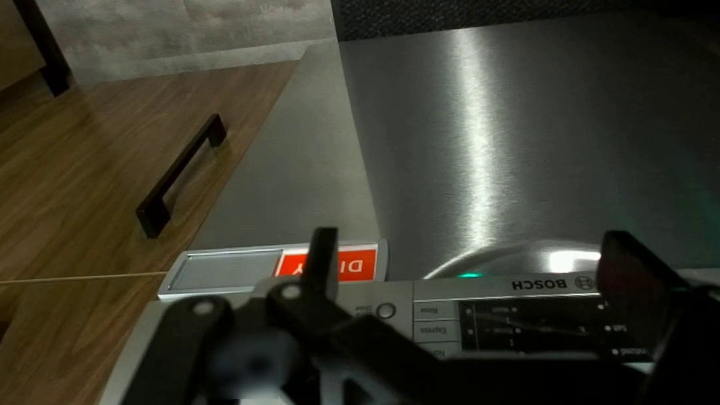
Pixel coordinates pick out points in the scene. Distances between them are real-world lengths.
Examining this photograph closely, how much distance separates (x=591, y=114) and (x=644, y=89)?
9.3 centimetres

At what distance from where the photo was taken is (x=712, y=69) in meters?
0.587

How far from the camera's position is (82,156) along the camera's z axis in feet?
2.254

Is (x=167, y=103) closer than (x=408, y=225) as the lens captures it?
No

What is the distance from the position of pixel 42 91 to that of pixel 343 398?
1.082 metres

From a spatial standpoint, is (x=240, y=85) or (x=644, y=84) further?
(x=240, y=85)

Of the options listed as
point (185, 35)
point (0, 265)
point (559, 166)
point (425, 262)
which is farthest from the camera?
point (185, 35)

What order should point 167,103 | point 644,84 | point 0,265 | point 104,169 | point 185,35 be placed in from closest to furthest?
point 0,265, point 644,84, point 104,169, point 167,103, point 185,35

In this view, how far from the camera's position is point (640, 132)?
0.485 m

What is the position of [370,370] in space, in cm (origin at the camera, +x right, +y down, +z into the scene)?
(0.2, 2.8, 8.3)

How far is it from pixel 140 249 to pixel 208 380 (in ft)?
1.427

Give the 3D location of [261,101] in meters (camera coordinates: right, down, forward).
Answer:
(-0.152, -0.158, 0.761)

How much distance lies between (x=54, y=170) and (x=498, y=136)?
1.889 feet

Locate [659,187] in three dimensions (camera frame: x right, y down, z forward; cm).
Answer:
(25.5, -1.3, 40.7)

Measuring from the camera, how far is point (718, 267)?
32.4 cm

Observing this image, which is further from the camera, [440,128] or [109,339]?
[440,128]

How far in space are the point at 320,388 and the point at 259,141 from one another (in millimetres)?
520

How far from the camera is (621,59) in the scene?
64.7 centimetres

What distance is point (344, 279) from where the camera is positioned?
0.364 m

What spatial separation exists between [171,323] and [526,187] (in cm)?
38.5

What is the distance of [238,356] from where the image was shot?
0.112 metres

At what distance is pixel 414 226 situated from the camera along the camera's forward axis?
41.1 centimetres

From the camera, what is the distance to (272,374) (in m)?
0.117
